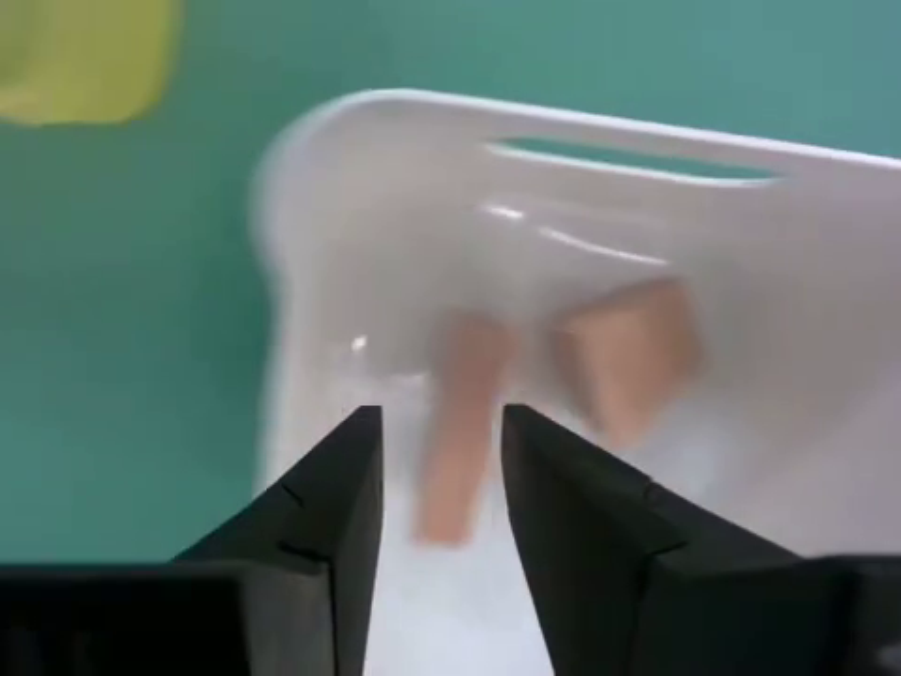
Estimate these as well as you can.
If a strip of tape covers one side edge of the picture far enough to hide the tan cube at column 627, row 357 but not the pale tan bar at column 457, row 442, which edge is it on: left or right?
right
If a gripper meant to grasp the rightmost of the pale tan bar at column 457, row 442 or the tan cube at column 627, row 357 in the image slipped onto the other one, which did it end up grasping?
the pale tan bar
